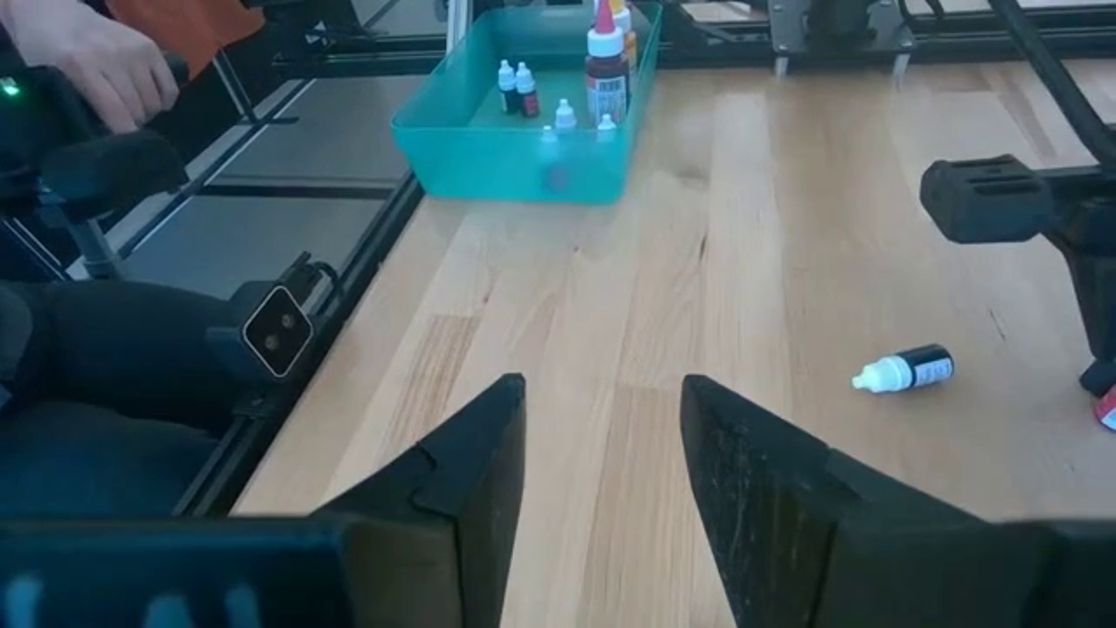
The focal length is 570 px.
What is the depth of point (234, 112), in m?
2.50
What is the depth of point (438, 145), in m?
0.43
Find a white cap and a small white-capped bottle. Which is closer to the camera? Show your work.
White cap: pixel (564, 116), depth ≈ 46.3 cm
Small white-capped bottle: pixel (919, 367), depth ≈ 28.6 cm
Compare the depths: 28.6 < 46.3
Closer: small white-capped bottle
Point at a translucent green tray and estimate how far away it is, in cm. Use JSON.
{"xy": [478, 154], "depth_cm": 42.8}
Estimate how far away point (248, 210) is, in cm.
204.1
